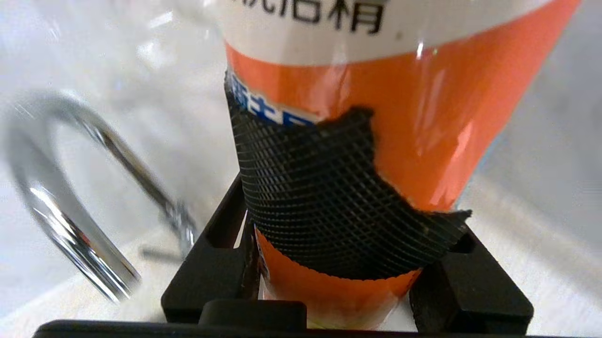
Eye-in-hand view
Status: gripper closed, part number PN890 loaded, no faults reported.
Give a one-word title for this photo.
Grip
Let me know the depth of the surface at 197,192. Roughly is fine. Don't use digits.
four hundred seventy-six millimetres
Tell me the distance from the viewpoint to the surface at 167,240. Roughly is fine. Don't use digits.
four hundred ninety-seven millimetres
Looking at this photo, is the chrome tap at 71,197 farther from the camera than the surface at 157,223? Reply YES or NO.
NO
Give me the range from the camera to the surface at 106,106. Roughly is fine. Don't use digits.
three hundred eighty-five millimetres
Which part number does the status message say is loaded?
PN890
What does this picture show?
A black gripper holds an orange and white bottle-like container wrapped in black mesh, with a curved metal tap blurred in the background.
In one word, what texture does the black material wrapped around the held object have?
Mesh
